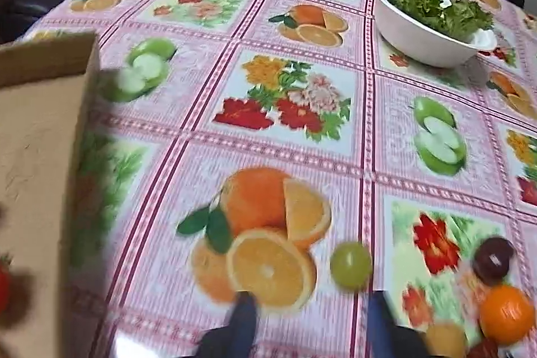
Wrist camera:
<question>Sliding the green grape @ column 352, row 265 straight sideways in the image until it meets the dark purple fruit @ column 494, row 259, which direction would it travel: left or right?
A) left
B) right</question>
<answer>B</answer>
<question>Pushing the green grape @ column 352, row 265 away from the yellowish fruit @ column 446, row 340: right or left, camera view?
A) left
B) right</question>
<answer>A</answer>
